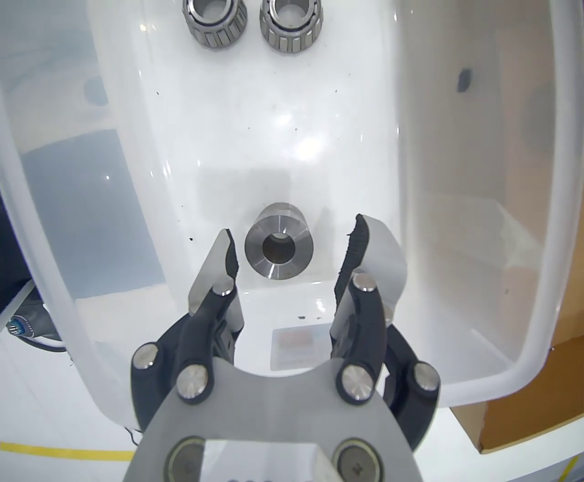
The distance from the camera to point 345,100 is 0.143 meters.
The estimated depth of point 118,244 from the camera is 0.177 meters.
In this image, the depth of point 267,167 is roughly 0.157 meters.
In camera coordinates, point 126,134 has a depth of 0.153 meters.
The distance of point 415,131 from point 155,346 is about 0.178 meters.
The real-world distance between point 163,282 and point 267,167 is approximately 0.131 meters.
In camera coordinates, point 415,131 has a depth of 0.137 meters.
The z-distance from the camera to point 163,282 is 0.184 meters.
